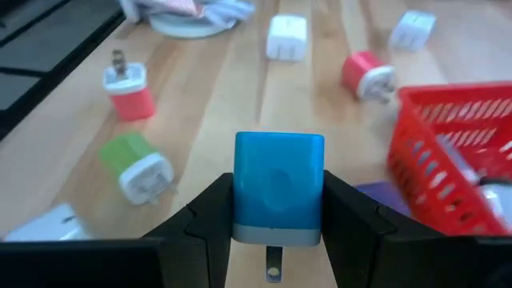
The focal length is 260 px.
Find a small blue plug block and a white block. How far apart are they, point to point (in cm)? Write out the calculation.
Small blue plug block: pixel (278, 177), depth ≈ 8.8 cm
White block: pixel (286, 38), depth ≈ 25.7 cm
Gap in the image plane ≈ 11.6 cm
Depth gap = 25.7 − 8.8 = 16.9 cm
Total distance = √(gap in the image plane² + depth gap²) = √(11.6² + 16.9²) = 20.5 cm
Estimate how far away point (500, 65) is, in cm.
28.1
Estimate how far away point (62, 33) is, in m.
1.869
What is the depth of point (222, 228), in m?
0.078
